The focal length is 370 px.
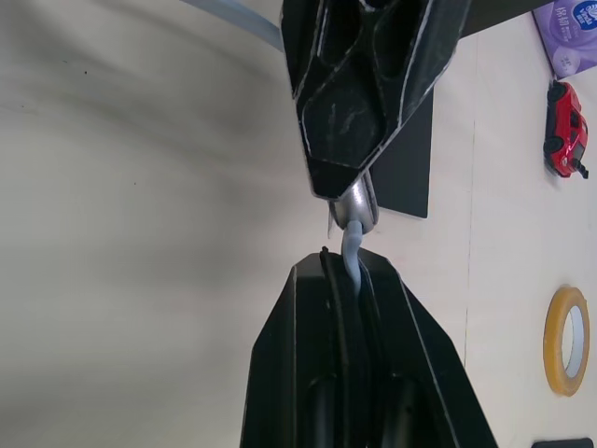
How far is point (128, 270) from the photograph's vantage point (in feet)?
0.398

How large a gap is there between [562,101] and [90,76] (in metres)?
0.432

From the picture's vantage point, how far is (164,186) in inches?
5.10

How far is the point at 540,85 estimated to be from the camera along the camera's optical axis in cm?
36.8

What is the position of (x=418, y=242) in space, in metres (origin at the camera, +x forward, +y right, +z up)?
(0.228, 0.075, -0.014)

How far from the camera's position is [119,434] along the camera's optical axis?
0.389ft

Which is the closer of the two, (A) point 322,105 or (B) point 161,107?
(A) point 322,105

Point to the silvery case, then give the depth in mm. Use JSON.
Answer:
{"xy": [355, 204], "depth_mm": 77}

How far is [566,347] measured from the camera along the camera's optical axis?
1.253ft

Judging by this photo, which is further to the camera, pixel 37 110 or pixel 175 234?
pixel 175 234

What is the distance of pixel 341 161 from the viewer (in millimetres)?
66

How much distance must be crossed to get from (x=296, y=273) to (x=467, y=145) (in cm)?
24.0

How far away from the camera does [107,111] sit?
11.9 cm

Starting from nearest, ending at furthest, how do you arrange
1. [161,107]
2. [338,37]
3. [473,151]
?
[338,37], [161,107], [473,151]

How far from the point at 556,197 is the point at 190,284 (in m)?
0.412

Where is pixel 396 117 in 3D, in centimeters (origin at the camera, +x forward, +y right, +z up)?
(6.2, 1.7, 1.8)

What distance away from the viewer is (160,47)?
130 mm

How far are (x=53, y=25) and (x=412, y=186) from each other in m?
0.187
